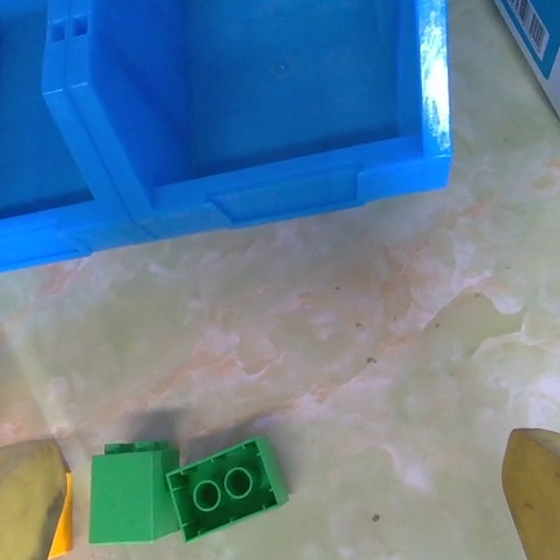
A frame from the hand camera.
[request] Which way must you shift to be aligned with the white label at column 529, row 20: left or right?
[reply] Confirmed: right.
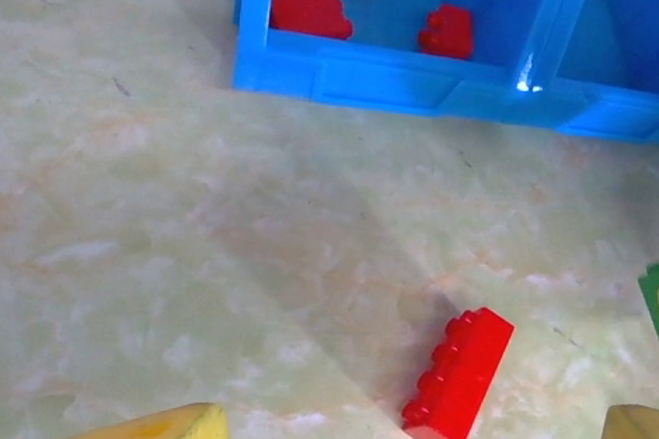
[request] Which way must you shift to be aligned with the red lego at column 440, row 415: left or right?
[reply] Confirmed: right.
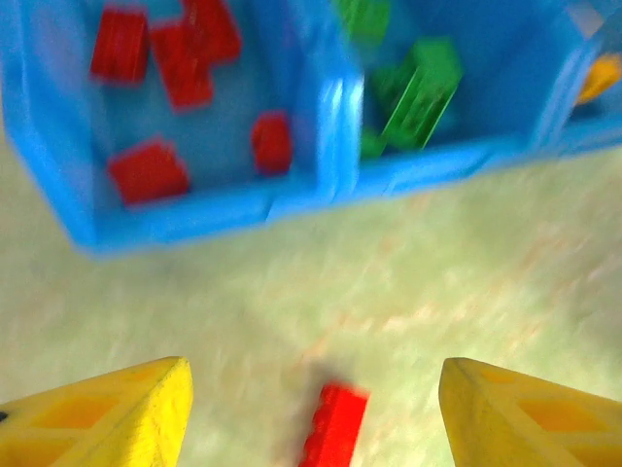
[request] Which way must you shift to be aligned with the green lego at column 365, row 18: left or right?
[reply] Confirmed: right.
